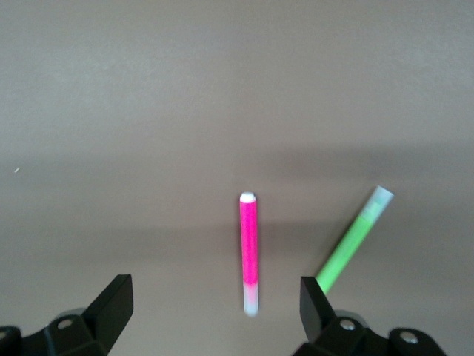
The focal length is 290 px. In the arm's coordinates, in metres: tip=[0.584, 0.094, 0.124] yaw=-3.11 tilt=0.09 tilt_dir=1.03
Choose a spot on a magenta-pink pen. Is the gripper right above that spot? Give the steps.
Magenta-pink pen: at (247, 198)
Where the gripper would land: (233, 213)
Offset right in the picture ≈ 0.015 m
Offset up in the picture ≈ 0.020 m
Picture right, in the arm's axes = (cos(yaw), sin(yaw)) = (cos(-3.11), sin(-3.11)) = (-1.000, -0.032)
Picture up, in the arm's axes = (-sin(yaw), cos(yaw)) = (0.032, -1.000)
Move = offset right × picture right + offset up × picture up = 0.015 × (-1.000, -0.032) + 0.020 × (0.032, -1.000) = (-0.014, -0.020) m
New position = tip + move = (0.584, 0.094) + (-0.014, -0.020) = (0.570, 0.074) m
Length of the move = √((-0.014)² + (-0.020)²) = 0.024 m
Lined up (within 0.02 m)? 0.024 ≥ 0.02, so no
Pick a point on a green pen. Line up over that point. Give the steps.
Green pen: at (381, 196)
Where the gripper would land: (233, 213)
Offset right in the picture ≈ 0.143 m
Offset up in the picture ≈ 0.020 m
Picture right, in the arm's axes = (cos(yaw), sin(yaw)) = (cos(-3.11), sin(-3.11)) = (-1.000, -0.032)
Picture up, in the arm's axes = (-sin(yaw), cos(yaw)) = (0.032, -1.000)
Move = offset right × picture right + offset up × picture up = 0.143 × (-1.000, -0.032) + 0.020 × (0.032, -1.000) = (-0.142, -0.025) m
New position = tip + move = (0.584, 0.094) + (-0.142, -0.025) = (0.442, 0.069) m
Length of the move = √((-0.142)² + (-0.025)²) = 0.144 m
Lined up to begin with (within 0.02 m)? 0.144 ≥ 0.02, so no
